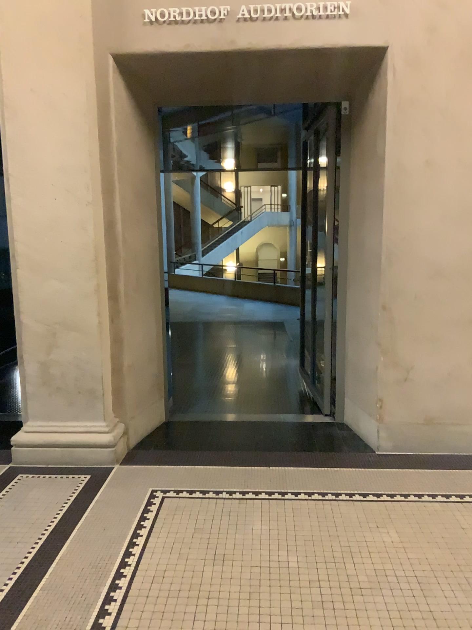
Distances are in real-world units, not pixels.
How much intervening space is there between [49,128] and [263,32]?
4.92ft

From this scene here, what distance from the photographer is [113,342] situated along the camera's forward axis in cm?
369

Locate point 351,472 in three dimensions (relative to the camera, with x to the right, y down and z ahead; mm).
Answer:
(749, 1056, 3361)

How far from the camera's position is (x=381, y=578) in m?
2.35

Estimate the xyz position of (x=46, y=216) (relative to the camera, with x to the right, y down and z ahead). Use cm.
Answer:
(-124, -60, 344)

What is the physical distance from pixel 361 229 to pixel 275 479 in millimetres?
1896

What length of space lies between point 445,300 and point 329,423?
4.70 feet

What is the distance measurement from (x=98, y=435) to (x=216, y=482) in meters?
0.90

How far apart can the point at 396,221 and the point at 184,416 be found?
2.38 m

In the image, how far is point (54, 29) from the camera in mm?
3260

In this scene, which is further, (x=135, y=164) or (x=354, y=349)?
(x=354, y=349)

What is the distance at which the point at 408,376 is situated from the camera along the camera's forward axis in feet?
11.9

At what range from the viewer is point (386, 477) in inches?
129

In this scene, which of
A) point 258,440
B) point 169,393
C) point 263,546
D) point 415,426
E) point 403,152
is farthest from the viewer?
point 169,393

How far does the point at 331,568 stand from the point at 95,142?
110 inches

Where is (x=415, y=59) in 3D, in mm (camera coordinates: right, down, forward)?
(1145, -1578, 3318)

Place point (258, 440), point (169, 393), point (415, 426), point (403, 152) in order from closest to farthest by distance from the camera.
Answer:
point (403, 152)
point (415, 426)
point (258, 440)
point (169, 393)

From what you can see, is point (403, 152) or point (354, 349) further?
point (354, 349)

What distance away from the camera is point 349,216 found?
402cm

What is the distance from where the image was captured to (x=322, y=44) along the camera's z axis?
334 cm

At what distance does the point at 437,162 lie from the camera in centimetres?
339

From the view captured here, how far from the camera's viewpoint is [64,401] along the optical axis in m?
3.61

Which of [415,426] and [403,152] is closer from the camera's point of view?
[403,152]
